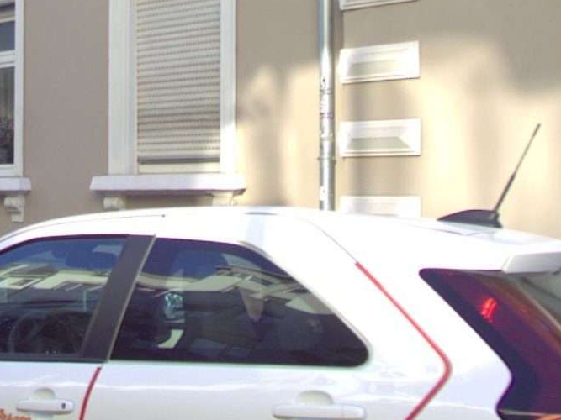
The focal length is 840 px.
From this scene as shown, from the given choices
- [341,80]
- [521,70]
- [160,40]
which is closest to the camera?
[521,70]

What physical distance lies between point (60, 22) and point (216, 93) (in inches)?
71.2

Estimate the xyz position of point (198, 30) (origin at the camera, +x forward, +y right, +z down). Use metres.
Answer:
(7.39, -0.72, -1.54)

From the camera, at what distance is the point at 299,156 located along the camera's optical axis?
6.79m

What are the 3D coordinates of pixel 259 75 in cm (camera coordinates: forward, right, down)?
(699, -18, -107)

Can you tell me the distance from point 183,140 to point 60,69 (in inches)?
58.4

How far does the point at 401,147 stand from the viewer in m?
6.23

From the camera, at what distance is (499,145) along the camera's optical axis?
6011 millimetres

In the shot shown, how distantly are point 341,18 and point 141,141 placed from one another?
2.14m

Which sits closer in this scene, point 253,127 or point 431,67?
point 431,67

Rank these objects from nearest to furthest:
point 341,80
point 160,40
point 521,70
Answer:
point 521,70
point 341,80
point 160,40

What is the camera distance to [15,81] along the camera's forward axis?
810cm

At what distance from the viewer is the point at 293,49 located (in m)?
6.84

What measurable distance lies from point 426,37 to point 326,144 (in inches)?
39.4

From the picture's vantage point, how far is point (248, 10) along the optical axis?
7011 millimetres

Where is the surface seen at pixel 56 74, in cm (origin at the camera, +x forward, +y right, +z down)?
(787, -214, -128)

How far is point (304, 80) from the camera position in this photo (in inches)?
268

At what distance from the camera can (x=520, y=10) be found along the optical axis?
593 cm

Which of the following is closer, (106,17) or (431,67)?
(431,67)

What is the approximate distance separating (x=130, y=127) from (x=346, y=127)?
2187mm

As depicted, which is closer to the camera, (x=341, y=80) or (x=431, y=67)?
(x=431, y=67)

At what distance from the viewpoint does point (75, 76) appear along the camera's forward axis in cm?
779

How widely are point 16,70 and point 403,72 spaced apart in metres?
4.78
